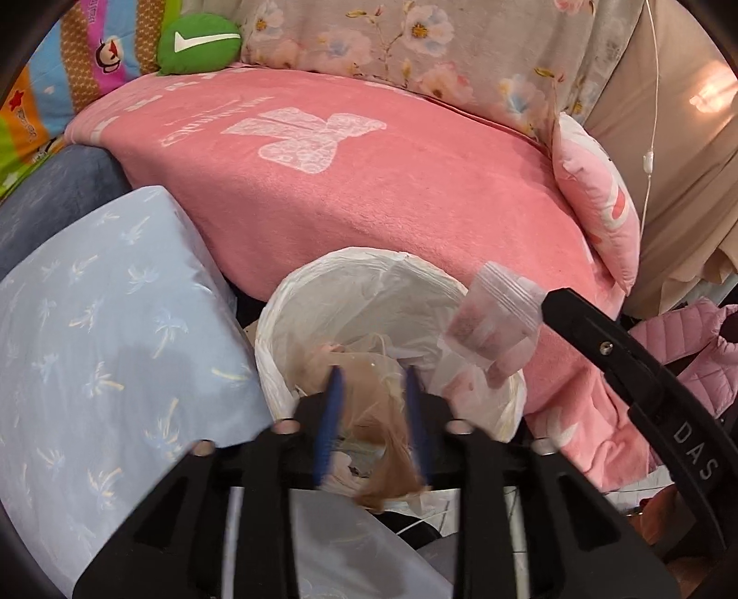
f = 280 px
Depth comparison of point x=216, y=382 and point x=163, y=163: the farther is point x=163, y=163.
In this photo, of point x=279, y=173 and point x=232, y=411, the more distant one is point x=279, y=173.
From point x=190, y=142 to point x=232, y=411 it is 41 cm.
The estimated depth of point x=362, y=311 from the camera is 37 cm.
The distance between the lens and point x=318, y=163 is 34 cm.
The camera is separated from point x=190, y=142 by 33 cm.
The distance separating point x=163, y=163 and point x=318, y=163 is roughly 28 cm.
